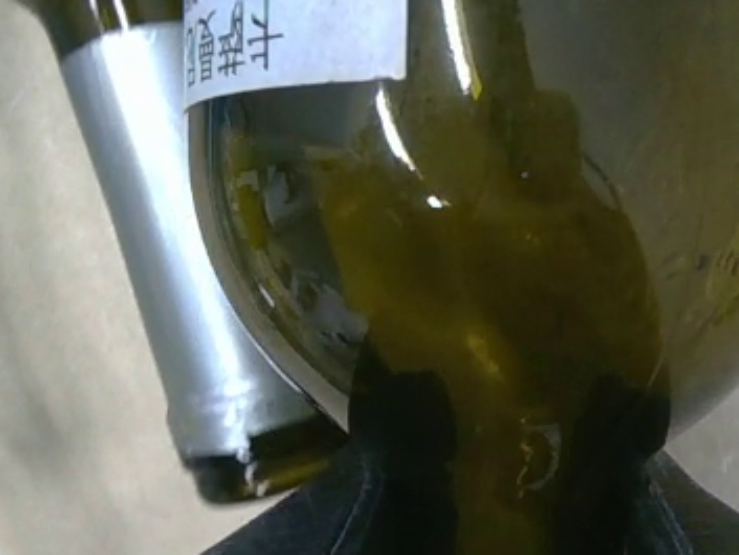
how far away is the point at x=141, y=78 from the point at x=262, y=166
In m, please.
0.05 m

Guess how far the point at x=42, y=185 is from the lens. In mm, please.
218 mm

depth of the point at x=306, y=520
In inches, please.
4 in

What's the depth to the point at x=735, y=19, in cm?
8 cm

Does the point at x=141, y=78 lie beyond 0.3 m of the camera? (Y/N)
N

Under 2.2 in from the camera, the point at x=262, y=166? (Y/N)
N

